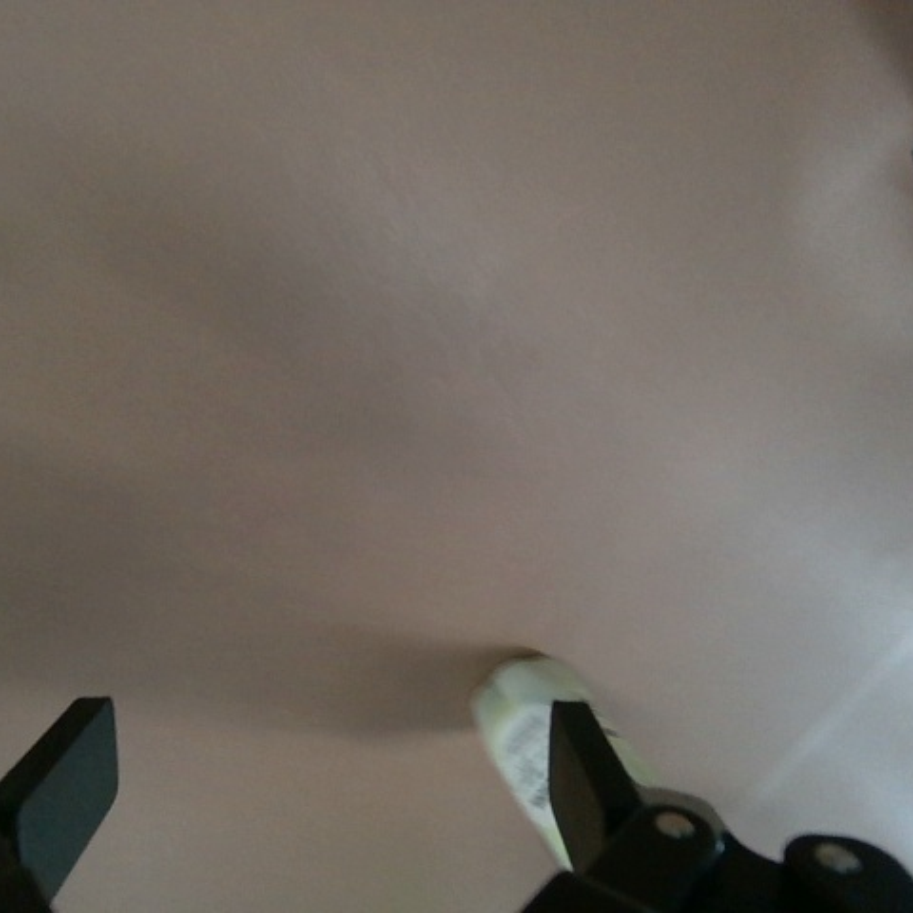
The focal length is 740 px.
1. In the left-right direction, how far is the tube seen at 522,721 from the fingers?
(A) right by 0.102 m (B) left by 0.102 m
A
2. What's the along-axis gap between the gripper tips and the tube seen at 522,721?
(A) 0.298 m (B) 0.449 m (C) 0.676 m
A
